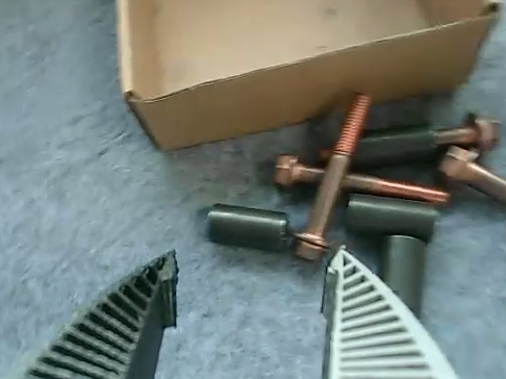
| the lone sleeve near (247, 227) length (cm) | 3.7 |
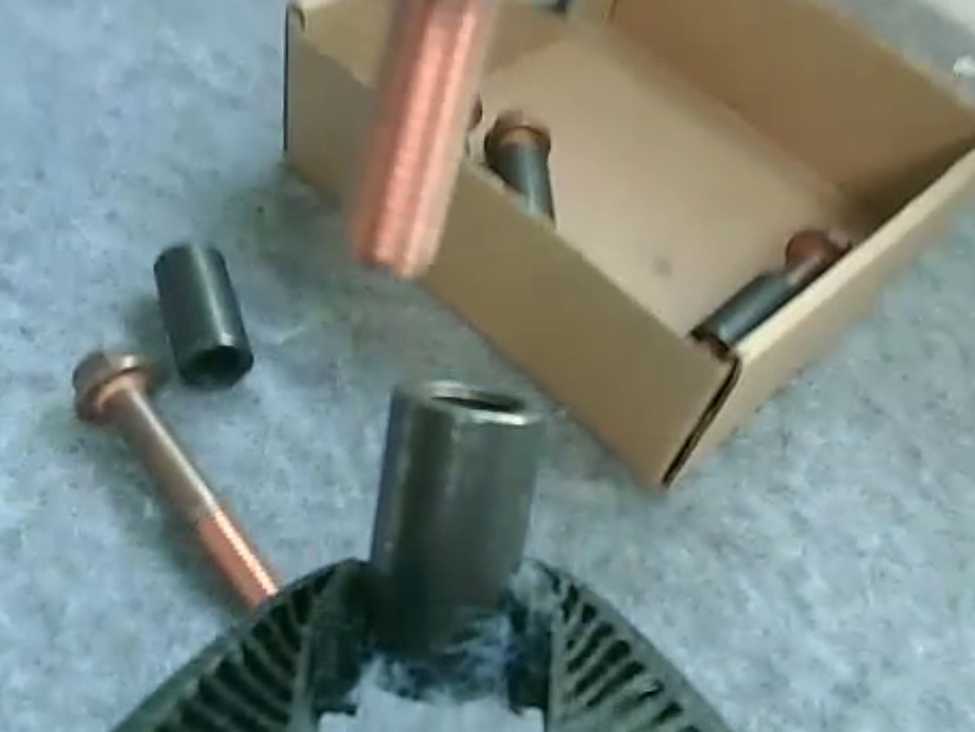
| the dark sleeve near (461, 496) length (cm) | 2.9 |
